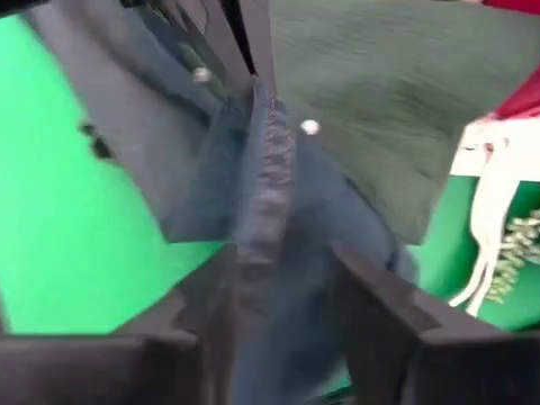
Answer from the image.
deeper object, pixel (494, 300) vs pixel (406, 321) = Pixel (494, 300)
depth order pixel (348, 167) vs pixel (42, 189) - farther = Pixel (42, 189)
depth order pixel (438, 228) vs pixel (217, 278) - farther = Pixel (438, 228)
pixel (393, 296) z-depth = 0.073 m
